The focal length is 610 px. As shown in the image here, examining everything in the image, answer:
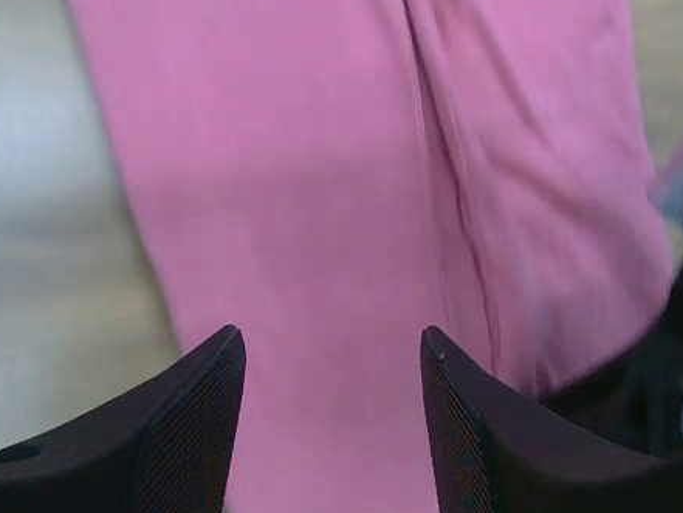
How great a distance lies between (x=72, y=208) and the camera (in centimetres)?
22.8

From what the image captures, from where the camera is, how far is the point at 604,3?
28.9cm

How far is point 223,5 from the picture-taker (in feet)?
0.771

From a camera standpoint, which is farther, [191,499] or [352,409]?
[352,409]

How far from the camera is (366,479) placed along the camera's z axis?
28.5cm

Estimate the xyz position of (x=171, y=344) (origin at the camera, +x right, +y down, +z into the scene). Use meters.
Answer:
(-0.069, 0.036, 0.246)

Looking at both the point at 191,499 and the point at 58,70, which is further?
the point at 58,70

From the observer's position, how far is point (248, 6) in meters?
0.238

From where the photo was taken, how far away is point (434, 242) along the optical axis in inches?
10.90

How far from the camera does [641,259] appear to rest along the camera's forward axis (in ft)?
1.049

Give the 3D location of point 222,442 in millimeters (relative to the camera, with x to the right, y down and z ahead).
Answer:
(-24, 38, 123)

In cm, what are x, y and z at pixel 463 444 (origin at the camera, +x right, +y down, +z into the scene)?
(1.8, 2.8, 9.0)

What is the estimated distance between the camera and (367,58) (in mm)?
256

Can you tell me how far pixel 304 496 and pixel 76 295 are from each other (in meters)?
0.134

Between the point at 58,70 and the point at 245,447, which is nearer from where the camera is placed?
the point at 58,70

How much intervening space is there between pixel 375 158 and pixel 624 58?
0.143 m

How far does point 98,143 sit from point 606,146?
0.775ft

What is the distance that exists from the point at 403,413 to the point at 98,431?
0.713 ft

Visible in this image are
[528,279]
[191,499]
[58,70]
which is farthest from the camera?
[528,279]

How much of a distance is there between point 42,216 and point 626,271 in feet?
0.915

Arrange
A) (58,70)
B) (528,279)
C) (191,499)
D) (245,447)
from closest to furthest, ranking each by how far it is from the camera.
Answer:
1. (191,499)
2. (58,70)
3. (245,447)
4. (528,279)

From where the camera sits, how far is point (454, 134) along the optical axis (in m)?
0.272

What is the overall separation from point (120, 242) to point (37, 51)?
0.240 feet
